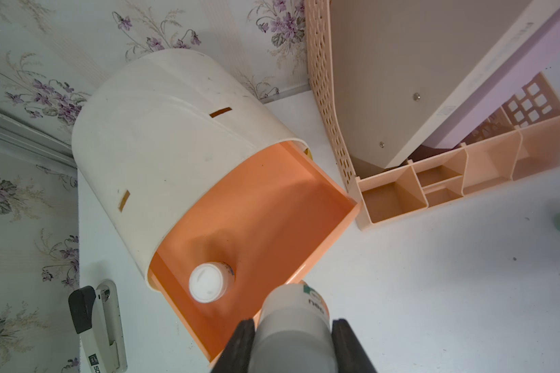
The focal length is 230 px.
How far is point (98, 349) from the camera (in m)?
0.369
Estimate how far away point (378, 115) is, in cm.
31.1
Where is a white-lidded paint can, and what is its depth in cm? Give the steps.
Location: (291, 355)
Edge pixels: (252, 344), (333, 344)
Size in pixels = 333 - 252 = 81 px
Real size ~ 2.6 cm
Depth = focal length * real size / size in pixels = 230 * 2.6 / 81 = 7.4 cm
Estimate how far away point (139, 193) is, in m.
0.198
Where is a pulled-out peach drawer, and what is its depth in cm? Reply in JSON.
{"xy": [278, 211], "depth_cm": 25.0}
